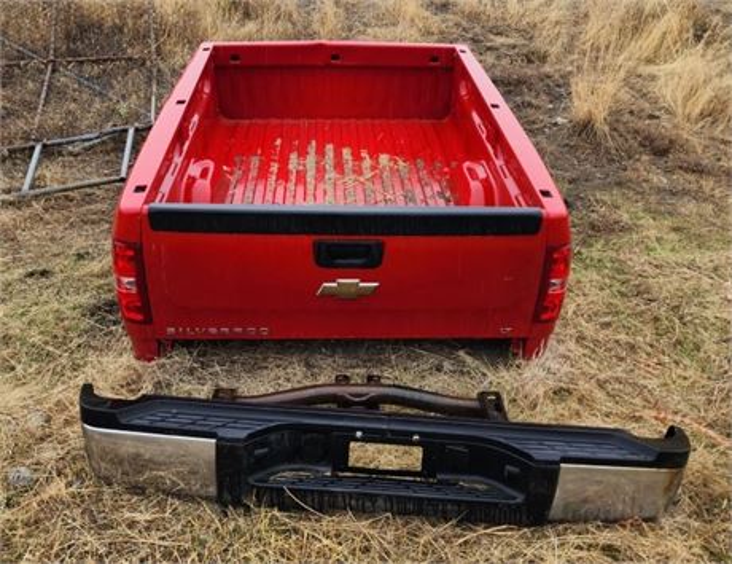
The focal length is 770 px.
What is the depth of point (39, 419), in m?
2.990
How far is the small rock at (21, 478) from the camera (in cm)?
273.8
